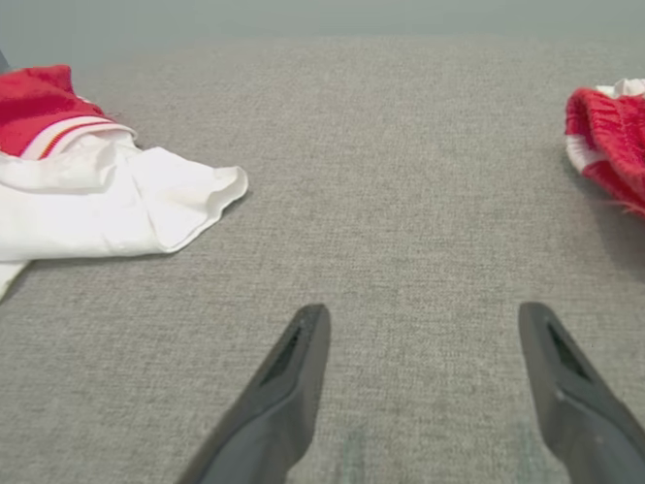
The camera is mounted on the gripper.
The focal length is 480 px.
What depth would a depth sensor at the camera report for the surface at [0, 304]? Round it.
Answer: Approx. 0.20 m
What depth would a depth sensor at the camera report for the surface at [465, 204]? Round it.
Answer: Approx. 0.19 m
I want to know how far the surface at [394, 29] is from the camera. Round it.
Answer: Approx. 0.64 m
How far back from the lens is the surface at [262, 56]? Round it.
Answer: Approx. 0.36 m
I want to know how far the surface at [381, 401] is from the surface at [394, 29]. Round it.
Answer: Approx. 0.61 m
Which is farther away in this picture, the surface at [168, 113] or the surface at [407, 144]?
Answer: The surface at [168, 113]
